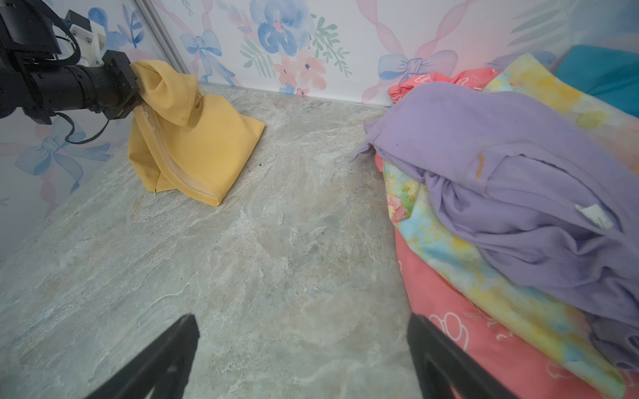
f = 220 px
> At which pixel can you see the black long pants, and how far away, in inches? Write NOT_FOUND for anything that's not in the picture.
NOT_FOUND
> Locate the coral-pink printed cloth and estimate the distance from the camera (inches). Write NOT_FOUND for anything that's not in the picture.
(467, 328), 9.5 inches
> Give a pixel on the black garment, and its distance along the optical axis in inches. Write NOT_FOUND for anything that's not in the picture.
NOT_FOUND
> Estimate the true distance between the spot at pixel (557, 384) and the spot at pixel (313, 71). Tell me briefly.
Somewhere around 23.9 inches.
